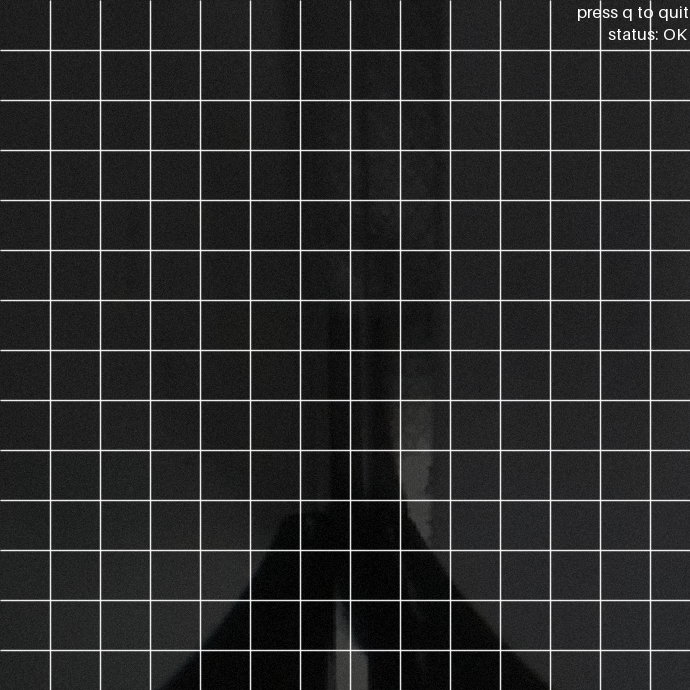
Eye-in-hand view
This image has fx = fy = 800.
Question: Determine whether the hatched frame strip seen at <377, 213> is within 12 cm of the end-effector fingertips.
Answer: yes

